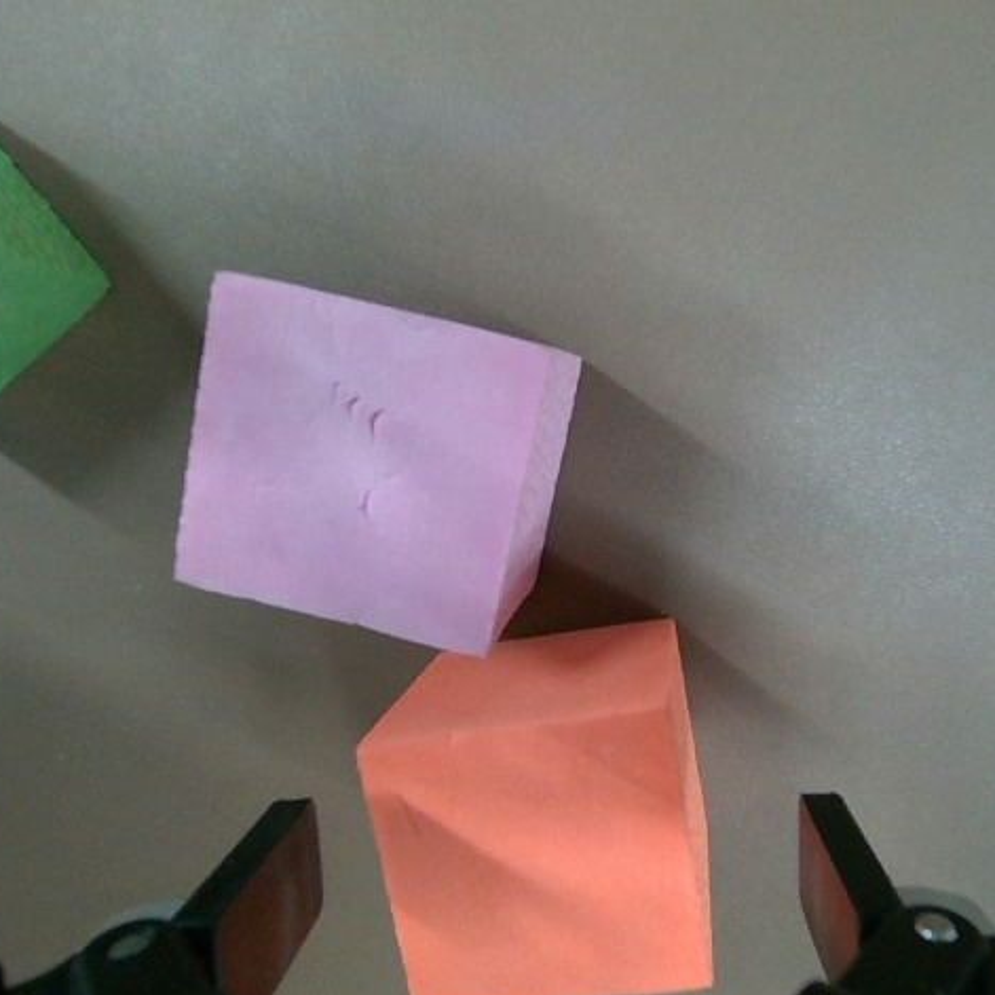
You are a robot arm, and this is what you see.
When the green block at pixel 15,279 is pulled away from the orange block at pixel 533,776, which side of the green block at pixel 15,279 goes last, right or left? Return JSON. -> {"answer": "right"}
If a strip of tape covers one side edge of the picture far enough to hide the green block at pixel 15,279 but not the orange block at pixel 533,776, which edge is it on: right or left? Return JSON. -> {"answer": "left"}
